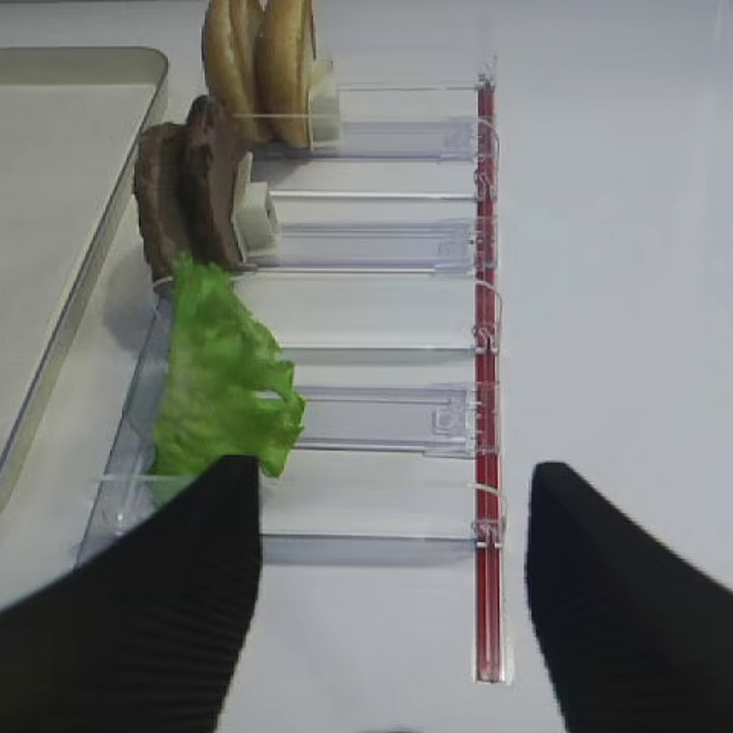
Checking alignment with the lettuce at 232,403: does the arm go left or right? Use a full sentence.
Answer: From the hand's current position, the lettuce at 232,403 is to the left.
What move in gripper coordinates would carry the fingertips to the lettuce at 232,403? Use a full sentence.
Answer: The hand-frame displacement from the fingertips to the lettuce at 232,403 is 7.2 cm to the left, 7.3 cm down and 18.2 cm forward.
